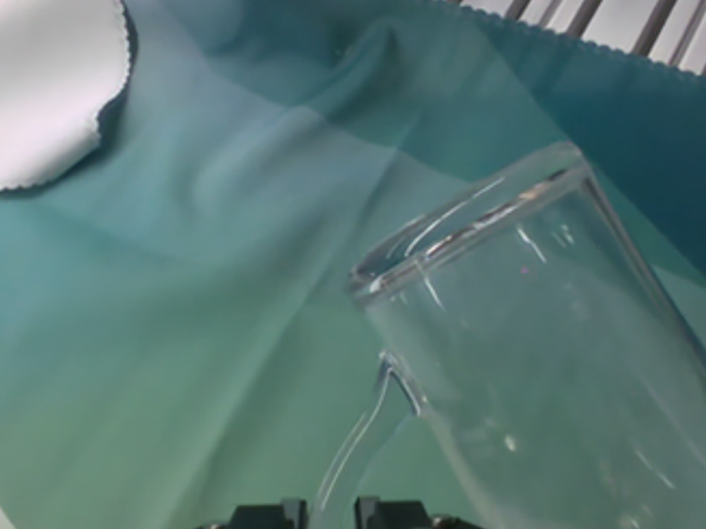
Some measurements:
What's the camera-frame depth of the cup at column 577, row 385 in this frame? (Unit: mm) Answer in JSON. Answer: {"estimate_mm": 425}
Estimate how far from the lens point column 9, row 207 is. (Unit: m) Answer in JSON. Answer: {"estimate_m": 0.566}
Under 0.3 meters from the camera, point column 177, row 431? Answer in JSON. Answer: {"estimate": false}
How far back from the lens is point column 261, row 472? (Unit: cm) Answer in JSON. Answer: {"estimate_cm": 44.4}
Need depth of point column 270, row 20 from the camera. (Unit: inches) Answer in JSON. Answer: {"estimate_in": 22.1}
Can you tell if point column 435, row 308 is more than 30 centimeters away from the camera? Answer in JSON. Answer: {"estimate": true}
